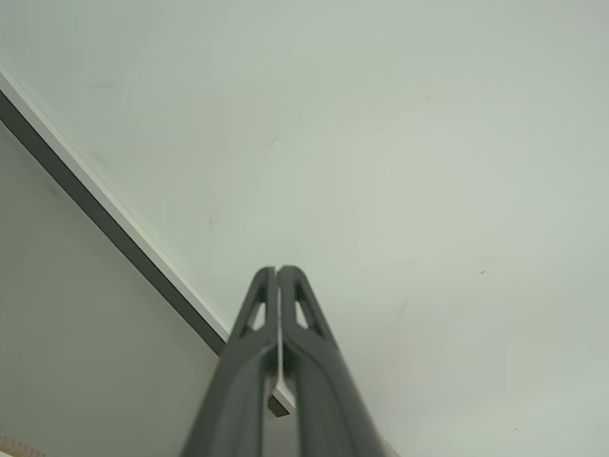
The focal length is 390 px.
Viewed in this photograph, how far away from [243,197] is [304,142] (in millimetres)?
142

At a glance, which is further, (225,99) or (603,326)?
(603,326)

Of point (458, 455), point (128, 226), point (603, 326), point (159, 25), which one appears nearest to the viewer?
point (159, 25)

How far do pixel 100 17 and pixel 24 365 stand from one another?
1.617 feet

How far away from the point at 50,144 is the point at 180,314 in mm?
419

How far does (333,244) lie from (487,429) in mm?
717

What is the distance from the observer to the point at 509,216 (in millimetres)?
688

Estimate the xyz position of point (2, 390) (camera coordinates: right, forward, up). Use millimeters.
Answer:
(-383, 441, -206)

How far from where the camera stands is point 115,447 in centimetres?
55.1

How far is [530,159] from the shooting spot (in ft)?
2.084

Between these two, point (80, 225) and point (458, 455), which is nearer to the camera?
point (80, 225)

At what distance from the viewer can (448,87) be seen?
580mm

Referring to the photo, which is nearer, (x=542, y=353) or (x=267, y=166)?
(x=267, y=166)

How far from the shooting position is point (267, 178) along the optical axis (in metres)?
0.653

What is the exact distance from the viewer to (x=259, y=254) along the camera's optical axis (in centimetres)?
73.5

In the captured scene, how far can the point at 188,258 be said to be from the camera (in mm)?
741

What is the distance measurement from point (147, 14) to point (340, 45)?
10.59 inches

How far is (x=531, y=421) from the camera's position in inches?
39.16

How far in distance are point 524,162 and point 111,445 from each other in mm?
779

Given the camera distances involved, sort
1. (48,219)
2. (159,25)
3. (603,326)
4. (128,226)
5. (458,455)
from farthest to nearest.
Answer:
(458,455), (603,326), (128,226), (48,219), (159,25)

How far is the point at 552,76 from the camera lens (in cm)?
57.2

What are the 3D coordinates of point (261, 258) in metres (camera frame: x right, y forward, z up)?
(-0.083, 0.738, -0.057)

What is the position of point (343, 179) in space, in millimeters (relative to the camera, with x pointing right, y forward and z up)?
(63, 654, 80)
